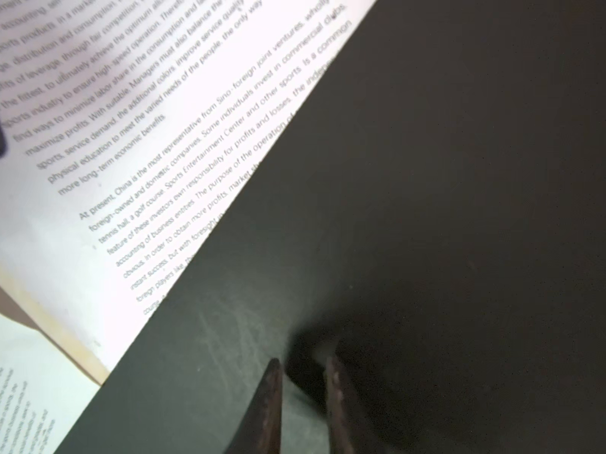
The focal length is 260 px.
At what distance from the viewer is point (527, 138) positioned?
2.97 inches

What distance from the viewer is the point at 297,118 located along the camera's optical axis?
0.309ft

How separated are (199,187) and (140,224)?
0.035 metres

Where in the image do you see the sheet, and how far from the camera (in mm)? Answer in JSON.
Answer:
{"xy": [177, 130], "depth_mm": 109}

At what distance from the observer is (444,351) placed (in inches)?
3.25

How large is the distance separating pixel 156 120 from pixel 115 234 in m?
0.053

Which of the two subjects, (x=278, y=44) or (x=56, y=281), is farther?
(x=56, y=281)

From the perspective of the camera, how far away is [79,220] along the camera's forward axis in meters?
0.125

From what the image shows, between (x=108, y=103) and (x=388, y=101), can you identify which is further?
(x=108, y=103)

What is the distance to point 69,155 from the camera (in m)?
0.125

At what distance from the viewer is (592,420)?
73 millimetres

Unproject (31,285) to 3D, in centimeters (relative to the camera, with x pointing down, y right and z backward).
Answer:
(3.0, -14.6, -13.6)

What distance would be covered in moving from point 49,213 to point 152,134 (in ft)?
0.242

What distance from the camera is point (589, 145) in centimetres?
7.2

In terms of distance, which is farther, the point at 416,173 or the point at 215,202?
the point at 215,202

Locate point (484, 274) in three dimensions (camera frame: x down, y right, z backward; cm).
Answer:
(1.4, 5.7, -7.9)

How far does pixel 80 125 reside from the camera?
0.123 metres

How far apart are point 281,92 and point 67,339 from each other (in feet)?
0.513
